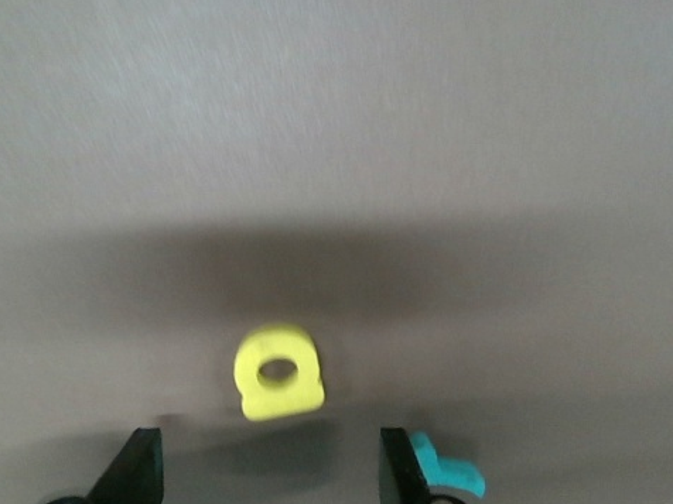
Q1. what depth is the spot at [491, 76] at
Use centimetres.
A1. 15.7 centimetres.

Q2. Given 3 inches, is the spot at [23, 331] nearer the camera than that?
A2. No.

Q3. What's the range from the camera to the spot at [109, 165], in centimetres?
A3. 14.8 centimetres.

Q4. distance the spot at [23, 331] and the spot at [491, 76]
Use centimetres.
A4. 15.2 centimetres.

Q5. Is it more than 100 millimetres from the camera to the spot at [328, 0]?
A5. Yes.

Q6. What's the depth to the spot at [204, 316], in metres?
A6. 0.158 metres.

